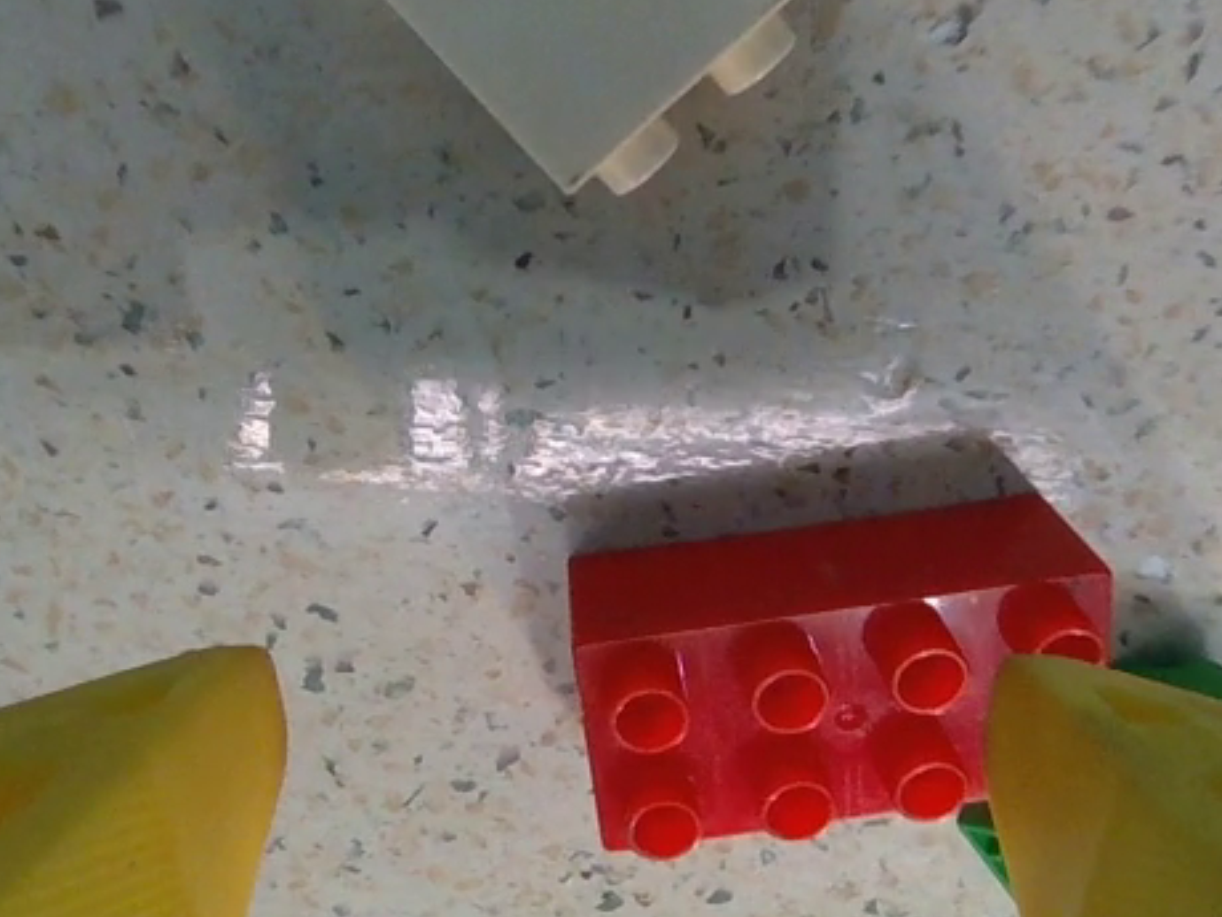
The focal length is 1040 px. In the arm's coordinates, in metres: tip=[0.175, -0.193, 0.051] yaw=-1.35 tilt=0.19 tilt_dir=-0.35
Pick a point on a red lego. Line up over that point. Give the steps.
Red lego: pixel (790, 681)
Spot straight below the gripper: (598, 494)
Error right in the picture ≈ 0.020 m
Error up in the picture ≈ -0.014 m
Picture right, in the arm's axes = (cos(yaw), sin(yaw)) = (cos(-1.35), sin(-1.35)) = (0.219, -0.976)
Picture up, in the arm's axes = (-sin(yaw), cos(yaw)) = (0.976, 0.219)
Move = error right × picture right + error up × picture up = 0.020 × (0.219, -0.976) + (-0.014) × (0.976, 0.219) = (-0.009, -0.023) m
New position = tip + move = (0.175, -0.193) + (-0.009, -0.023) = (0.166, -0.216) m
Distance to move = √((-0.009)² + (-0.023)²) = 0.025 m
Lined up to begin with (within 0.02 m)? 0.025 ≥ 0.02, so no
